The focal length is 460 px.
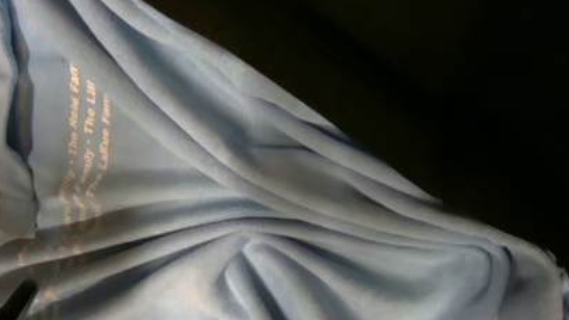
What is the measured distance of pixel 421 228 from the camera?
0.17 m

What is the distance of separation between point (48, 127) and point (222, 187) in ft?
0.30

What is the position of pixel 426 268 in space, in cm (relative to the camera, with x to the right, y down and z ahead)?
(5.7, 4.4, 18.5)

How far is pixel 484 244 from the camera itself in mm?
169

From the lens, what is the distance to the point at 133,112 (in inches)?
7.61

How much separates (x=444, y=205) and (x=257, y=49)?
0.09 metres

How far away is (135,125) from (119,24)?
43 mm

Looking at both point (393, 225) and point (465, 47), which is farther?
point (393, 225)

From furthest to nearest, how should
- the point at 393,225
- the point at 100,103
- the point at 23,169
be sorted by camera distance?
the point at 23,169
the point at 100,103
the point at 393,225

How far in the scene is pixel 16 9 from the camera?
0.621ft

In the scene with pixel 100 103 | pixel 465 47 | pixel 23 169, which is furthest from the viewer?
pixel 23 169

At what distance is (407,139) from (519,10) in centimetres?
5.1

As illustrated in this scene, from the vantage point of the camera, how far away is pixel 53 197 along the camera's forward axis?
0.23 metres

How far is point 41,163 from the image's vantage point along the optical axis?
219 mm

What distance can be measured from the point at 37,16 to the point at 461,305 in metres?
0.21

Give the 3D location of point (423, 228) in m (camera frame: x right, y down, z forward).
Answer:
(0.052, 0.026, 0.173)

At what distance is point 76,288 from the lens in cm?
24.3

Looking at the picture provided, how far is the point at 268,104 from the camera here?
174mm

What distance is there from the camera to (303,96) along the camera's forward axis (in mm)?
168

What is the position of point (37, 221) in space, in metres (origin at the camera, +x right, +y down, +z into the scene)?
(-0.132, 0.032, 0.233)

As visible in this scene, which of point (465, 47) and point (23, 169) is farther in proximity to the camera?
point (23, 169)

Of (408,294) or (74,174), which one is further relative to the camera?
(74,174)

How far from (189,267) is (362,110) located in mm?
115
